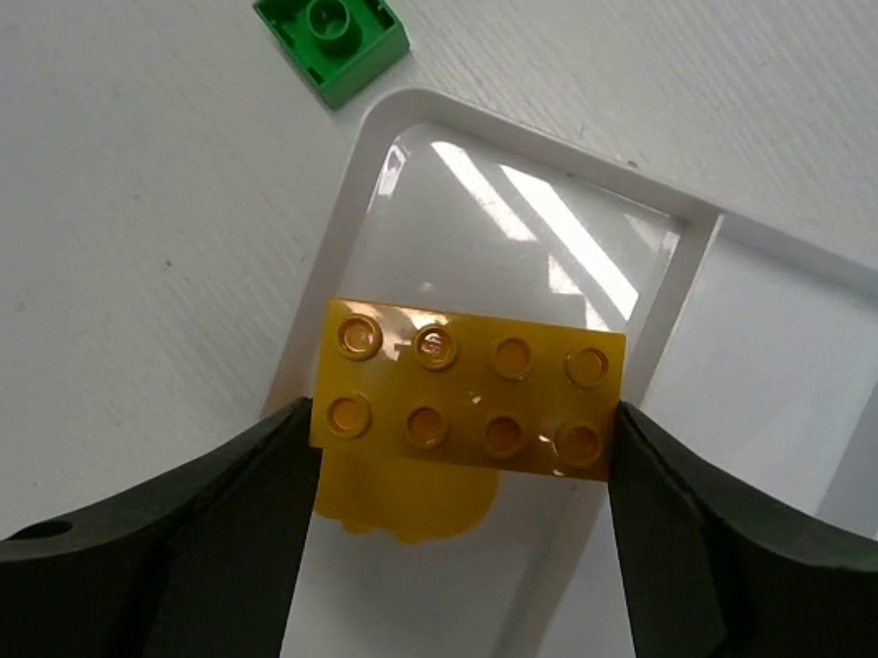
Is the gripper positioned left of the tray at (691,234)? Yes
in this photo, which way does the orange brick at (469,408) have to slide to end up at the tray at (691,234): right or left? Right
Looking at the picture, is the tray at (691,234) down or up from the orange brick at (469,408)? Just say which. Up
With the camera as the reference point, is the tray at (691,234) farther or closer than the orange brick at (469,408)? Farther
